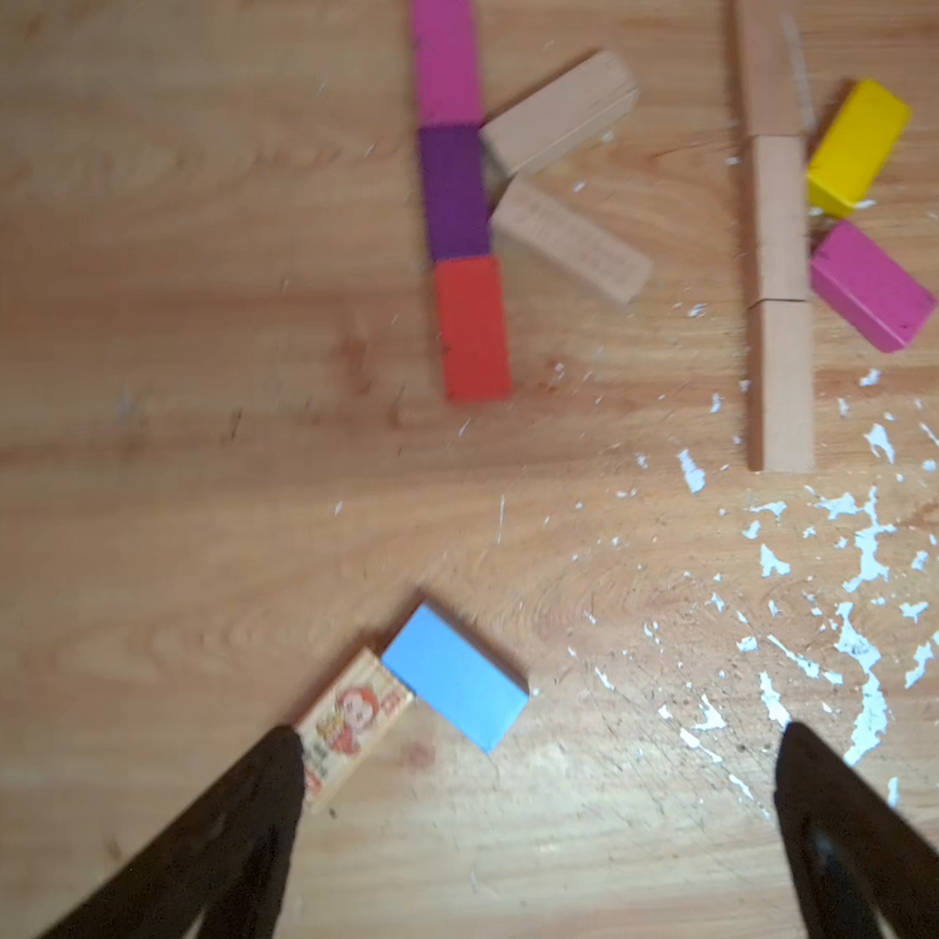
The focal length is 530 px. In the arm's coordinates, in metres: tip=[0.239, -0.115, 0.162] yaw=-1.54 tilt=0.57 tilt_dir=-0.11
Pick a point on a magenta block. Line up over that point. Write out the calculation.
Magenta block: at (860, 282)
Spot straight below the gripper: (508, 605)
Error right in the image ≈ 0.166 m
Error up in the image ≈ 0.141 m
Image right, in the arm's axes = (cos(yaw), sin(yaw)) = (cos(-1.54), sin(-1.54)) = (0.031, -1.000)
Image up, in the arm's axes = (-sin(yaw), cos(yaw)) = (1.000, 0.031)
Move = error right × image right + error up × image up = 0.166 × (0.031, -1.000) + 0.141 × (1.000, 0.031) = (0.146, -0.162) m
Goal = tip + move = (0.239, -0.115) + (0.146, -0.162) = (0.385, -0.277) m
Length of the move = √(0.146² + (-0.162)²) = 0.218 m
Lined up already (within 0.02 m)? 0.218 ≥ 0.02, so no
